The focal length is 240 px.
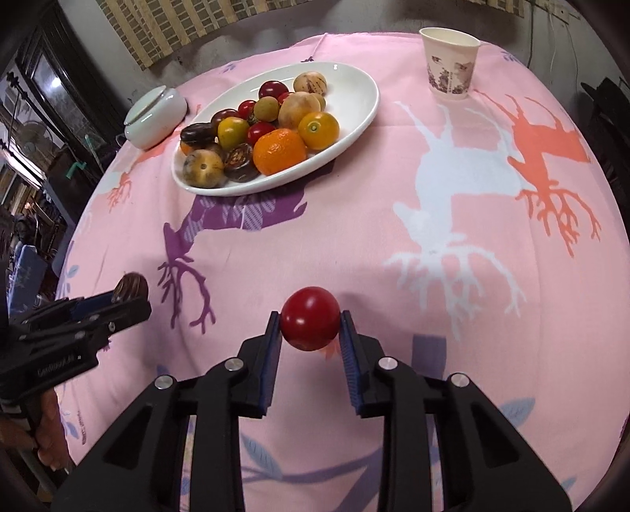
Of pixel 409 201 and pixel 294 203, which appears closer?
pixel 409 201

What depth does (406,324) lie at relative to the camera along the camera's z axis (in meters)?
0.145

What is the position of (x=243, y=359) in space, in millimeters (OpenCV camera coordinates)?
(-25, 38, 81)

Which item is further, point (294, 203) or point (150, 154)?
point (150, 154)

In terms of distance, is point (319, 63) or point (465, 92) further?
point (319, 63)

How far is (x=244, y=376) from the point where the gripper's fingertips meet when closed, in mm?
62

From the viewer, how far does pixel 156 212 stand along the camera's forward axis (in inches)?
10.23

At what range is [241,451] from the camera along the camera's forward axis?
0.439ft

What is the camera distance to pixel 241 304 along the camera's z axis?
182 mm

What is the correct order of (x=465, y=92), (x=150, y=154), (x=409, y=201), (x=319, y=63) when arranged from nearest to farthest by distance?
(x=409, y=201)
(x=465, y=92)
(x=319, y=63)
(x=150, y=154)

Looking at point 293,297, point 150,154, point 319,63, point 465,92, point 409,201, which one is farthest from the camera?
point 150,154

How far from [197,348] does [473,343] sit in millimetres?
208

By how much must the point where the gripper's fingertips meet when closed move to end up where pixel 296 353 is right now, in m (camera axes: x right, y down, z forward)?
(-0.012, 0.030, 0.028)

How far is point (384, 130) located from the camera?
8.47 inches

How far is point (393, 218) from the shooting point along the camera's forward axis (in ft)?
0.580

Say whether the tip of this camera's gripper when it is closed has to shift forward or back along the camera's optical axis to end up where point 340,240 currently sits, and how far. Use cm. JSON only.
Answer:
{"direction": "forward", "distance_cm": 5.2}

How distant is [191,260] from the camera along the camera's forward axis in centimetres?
21.1

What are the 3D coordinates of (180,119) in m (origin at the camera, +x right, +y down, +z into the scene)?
(-0.249, -0.260, 0.354)

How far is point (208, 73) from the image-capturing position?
17.29 inches

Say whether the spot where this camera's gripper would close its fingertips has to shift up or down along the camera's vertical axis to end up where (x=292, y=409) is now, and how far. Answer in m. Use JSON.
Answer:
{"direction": "down", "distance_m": 0.067}

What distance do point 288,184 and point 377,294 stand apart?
0.127 meters

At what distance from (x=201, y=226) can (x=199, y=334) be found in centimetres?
10.9

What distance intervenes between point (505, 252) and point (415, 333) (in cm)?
9.3

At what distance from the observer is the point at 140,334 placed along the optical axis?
199 mm

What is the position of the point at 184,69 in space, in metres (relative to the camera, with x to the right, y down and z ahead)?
(-0.609, -0.893, 0.768)

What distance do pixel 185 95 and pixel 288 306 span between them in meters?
0.563

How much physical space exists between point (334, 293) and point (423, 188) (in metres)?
0.112
